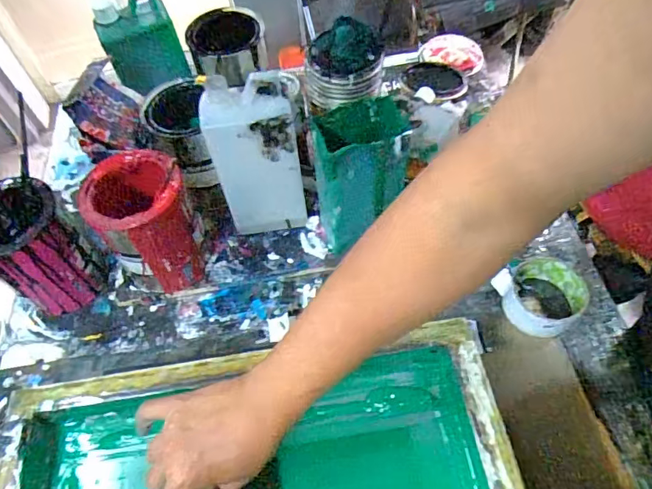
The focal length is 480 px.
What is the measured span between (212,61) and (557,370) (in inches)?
23.08

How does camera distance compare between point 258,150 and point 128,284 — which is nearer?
point 258,150

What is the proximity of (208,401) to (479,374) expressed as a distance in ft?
0.912

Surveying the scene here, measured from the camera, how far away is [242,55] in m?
0.655

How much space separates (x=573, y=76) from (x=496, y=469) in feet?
1.176

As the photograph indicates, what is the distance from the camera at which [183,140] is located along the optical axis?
1.925 feet

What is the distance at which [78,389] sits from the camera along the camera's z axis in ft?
1.688

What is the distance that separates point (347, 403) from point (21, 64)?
2142mm

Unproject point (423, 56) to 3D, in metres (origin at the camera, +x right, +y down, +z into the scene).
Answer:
(0.171, -0.330, 0.840)

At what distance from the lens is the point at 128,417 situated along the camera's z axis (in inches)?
20.82

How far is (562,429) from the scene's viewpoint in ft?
1.715

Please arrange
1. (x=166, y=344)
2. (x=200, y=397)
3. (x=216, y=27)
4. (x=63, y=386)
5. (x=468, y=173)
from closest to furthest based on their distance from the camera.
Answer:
(x=468, y=173)
(x=200, y=397)
(x=63, y=386)
(x=166, y=344)
(x=216, y=27)

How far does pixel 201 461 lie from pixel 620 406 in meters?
0.438

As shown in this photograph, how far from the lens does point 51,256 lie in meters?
0.578

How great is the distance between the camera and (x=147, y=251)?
0.536m

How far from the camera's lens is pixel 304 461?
0.499 meters

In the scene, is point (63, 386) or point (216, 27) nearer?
point (63, 386)

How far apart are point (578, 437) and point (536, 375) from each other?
7.5 cm

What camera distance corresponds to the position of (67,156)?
2.507ft

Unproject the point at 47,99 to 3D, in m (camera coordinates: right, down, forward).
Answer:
(-1.247, -0.652, 2.147)

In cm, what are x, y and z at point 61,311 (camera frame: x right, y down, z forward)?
(-33.3, 8.4, 60.3)

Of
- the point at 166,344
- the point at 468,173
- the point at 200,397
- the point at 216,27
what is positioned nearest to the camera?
the point at 468,173

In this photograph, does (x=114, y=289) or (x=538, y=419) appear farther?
(x=114, y=289)
